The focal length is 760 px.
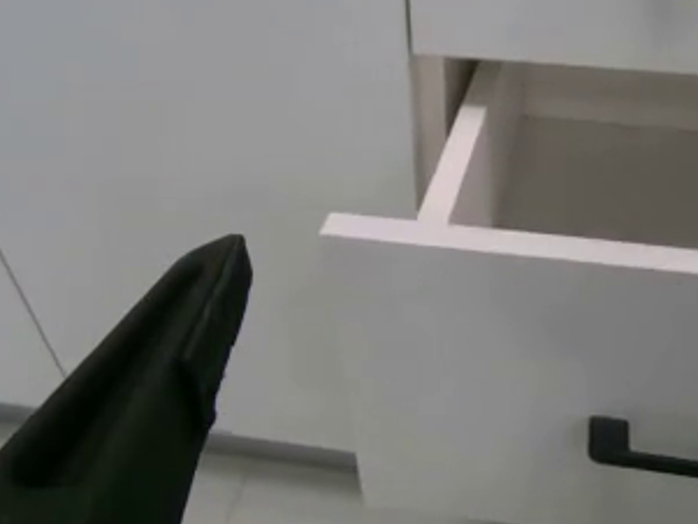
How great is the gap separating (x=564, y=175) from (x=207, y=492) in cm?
50.0

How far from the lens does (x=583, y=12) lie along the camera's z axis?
0.431 m

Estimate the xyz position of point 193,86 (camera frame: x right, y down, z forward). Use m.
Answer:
(-0.101, -0.117, 0.540)

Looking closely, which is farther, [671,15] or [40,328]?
[40,328]

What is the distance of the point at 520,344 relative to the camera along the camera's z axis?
0.341m

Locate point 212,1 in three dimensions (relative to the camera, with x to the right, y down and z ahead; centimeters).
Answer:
(-8.1, -16.1, 49.9)

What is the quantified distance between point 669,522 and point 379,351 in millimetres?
194

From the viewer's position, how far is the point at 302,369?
676 millimetres

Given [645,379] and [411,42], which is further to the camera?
[411,42]

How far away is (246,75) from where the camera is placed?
0.523 m

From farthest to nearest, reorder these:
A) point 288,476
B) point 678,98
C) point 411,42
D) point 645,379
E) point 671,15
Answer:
point 288,476, point 678,98, point 411,42, point 671,15, point 645,379

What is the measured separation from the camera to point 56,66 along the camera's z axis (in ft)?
1.848

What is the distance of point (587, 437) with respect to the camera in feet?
1.197

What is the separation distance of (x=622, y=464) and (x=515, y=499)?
8.4 cm

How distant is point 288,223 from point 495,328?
0.276m

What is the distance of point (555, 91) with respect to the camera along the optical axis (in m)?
0.685

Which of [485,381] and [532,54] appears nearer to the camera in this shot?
[485,381]

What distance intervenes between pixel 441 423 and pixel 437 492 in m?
0.064

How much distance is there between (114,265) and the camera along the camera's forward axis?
66.1 centimetres

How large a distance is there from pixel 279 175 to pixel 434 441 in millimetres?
244

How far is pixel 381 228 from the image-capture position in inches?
13.10

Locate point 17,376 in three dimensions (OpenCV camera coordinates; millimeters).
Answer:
(-313, 113, 789)

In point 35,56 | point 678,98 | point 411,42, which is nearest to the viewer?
point 411,42
